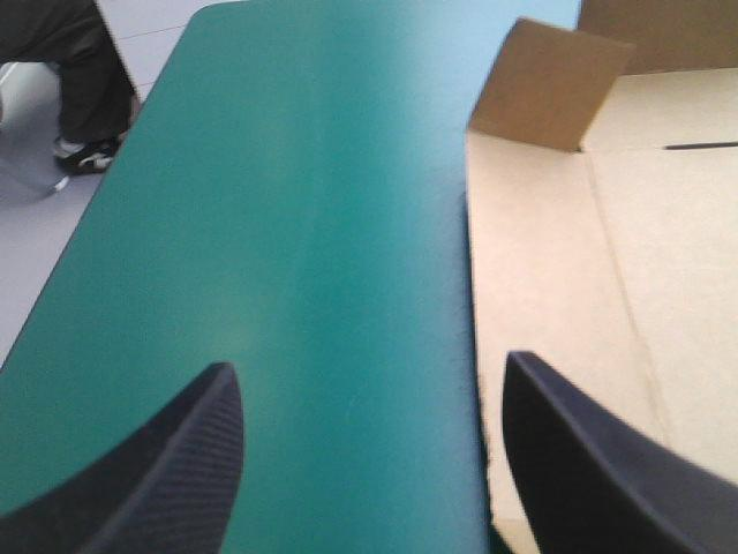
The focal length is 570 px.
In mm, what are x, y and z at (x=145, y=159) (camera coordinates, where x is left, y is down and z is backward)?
(196, -80, -514)

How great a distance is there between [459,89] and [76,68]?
55.11 inches

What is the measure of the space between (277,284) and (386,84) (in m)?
0.25

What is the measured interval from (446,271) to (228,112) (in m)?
0.29

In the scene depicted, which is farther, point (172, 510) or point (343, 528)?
point (343, 528)

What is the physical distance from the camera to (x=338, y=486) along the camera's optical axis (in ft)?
0.98

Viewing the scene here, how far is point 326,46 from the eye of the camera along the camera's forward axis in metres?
0.61

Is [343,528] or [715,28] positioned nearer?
[343,528]

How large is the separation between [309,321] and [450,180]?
160 mm

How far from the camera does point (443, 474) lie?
0.30 meters

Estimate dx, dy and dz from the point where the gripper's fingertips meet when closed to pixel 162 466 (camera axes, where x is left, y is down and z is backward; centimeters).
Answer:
(2.9, -0.2, 4.1)

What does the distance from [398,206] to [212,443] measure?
34.4cm

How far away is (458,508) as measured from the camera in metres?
0.29

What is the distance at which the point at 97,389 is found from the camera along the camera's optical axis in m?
0.36

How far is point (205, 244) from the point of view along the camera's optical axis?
0.43 meters

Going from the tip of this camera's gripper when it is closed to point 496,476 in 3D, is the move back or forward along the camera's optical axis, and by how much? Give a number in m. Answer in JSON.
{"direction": "forward", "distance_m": 0.172}

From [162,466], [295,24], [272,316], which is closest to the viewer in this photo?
[162,466]

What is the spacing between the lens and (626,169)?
425mm

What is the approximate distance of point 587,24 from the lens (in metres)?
0.46

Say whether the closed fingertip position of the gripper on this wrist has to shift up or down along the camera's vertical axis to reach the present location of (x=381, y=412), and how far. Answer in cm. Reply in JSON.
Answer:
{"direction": "down", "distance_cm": 6.1}

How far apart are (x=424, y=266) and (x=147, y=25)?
4.392 feet

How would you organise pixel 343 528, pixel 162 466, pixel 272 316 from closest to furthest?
1. pixel 162 466
2. pixel 343 528
3. pixel 272 316

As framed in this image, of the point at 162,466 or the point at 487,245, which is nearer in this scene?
the point at 162,466

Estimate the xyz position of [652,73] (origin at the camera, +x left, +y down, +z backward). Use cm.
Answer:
(-24.9, -15.2, -49.8)

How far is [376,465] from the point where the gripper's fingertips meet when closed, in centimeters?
20.2

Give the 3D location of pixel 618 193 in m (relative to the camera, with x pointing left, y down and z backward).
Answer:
(-0.181, -0.040, -0.410)

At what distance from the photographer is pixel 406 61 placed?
56.7cm
